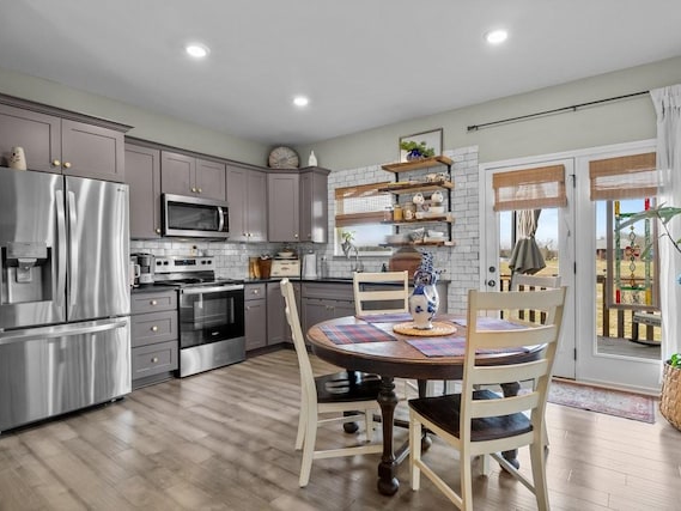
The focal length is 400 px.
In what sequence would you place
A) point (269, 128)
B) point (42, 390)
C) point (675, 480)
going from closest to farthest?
point (675, 480) < point (42, 390) < point (269, 128)

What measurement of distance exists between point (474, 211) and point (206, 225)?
9.52ft

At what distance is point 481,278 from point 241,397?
2.56 metres

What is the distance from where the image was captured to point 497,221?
400 cm

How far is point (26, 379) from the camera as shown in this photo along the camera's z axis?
9.20 ft

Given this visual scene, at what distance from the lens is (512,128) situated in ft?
12.7

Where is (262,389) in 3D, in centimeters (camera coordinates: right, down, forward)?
(-67, 116, 353)

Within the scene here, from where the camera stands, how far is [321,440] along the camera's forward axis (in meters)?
2.52

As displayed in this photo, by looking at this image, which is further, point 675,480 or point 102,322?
point 102,322

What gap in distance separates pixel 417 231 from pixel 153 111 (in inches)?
123

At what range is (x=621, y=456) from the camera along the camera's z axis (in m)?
2.22

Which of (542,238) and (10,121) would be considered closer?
(10,121)

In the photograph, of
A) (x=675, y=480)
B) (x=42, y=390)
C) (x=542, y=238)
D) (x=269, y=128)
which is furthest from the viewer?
(x=269, y=128)

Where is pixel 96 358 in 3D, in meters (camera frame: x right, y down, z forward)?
(-1.87, 0.79, 3.17)

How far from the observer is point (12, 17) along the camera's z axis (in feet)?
8.77

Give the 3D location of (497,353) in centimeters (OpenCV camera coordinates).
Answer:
(67, 42, 169)

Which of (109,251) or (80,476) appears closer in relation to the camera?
(80,476)

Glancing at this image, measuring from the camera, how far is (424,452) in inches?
90.8

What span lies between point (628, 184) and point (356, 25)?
2574 mm

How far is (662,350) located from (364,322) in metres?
2.49

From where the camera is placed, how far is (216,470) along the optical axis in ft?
7.20

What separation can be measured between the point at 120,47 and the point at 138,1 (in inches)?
25.5

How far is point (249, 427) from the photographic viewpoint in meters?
2.74
